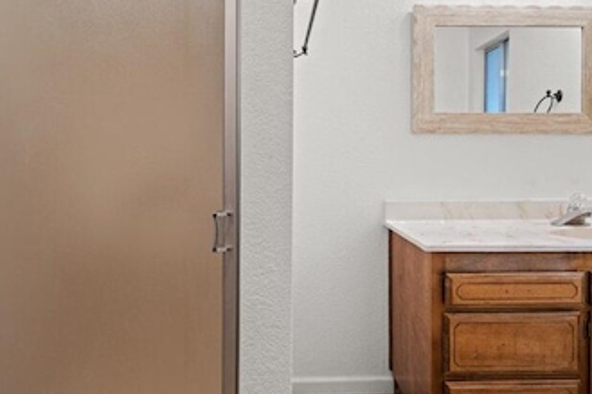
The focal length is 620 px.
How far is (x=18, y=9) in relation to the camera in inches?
62.7

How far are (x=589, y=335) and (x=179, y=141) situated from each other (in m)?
1.67

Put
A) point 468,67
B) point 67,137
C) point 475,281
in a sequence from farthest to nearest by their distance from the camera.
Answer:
1. point 468,67
2. point 475,281
3. point 67,137

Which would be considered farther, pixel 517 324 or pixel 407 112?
pixel 407 112

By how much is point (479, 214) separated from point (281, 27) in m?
1.89

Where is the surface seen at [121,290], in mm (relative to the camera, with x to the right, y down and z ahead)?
(-457, 243, 1645)

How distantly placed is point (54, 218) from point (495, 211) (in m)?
2.14

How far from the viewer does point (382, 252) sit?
3.08 meters

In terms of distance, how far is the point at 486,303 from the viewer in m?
2.30

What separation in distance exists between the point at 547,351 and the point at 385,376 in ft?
3.28

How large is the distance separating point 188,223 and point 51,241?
0.36 meters

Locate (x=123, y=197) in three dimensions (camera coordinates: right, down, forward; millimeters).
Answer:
(-451, -1, 1630)

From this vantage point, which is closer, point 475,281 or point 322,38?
point 475,281

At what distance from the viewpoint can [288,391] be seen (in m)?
1.55

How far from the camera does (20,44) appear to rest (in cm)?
160

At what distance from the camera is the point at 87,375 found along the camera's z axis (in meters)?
1.66

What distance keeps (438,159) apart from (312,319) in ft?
3.28

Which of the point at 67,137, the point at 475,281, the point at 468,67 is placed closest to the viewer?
the point at 67,137

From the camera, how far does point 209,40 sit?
1602 millimetres

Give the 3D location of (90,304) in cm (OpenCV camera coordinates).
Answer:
(-54, 28, 165)

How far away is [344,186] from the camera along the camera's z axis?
306 centimetres

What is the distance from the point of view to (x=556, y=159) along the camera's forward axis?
3047 millimetres

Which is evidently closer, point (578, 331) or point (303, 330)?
point (578, 331)
